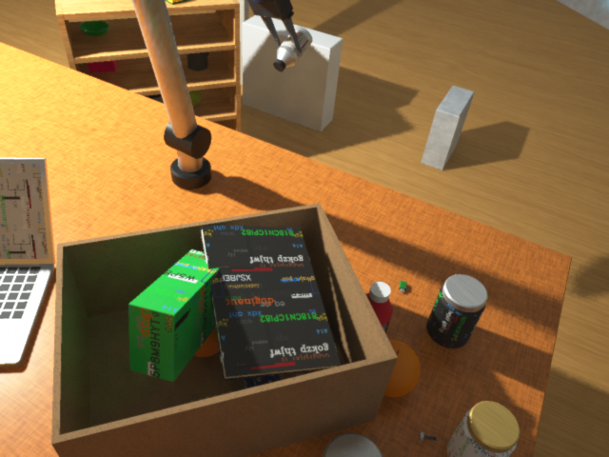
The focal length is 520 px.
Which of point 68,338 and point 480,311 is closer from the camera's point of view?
point 68,338

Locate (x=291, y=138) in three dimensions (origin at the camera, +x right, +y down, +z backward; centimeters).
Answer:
(-6.1, -42.6, -244.8)

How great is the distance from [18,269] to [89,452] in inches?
17.78

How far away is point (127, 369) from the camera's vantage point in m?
0.788

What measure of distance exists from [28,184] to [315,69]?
1644 mm

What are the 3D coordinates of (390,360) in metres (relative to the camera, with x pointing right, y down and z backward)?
(0.108, 0.165, -0.645)

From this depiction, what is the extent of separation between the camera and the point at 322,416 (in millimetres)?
697

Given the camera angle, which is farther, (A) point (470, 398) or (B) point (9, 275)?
(B) point (9, 275)

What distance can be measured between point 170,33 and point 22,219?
16.07 inches

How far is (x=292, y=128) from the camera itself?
2.513 m

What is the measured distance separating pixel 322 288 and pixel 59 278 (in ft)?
1.342

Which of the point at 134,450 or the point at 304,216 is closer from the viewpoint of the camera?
the point at 134,450

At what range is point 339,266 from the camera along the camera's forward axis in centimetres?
78.0

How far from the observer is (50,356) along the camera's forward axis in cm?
79.8

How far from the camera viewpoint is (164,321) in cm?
60.7

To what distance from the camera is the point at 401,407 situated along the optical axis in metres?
0.782

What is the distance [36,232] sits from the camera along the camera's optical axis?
900mm
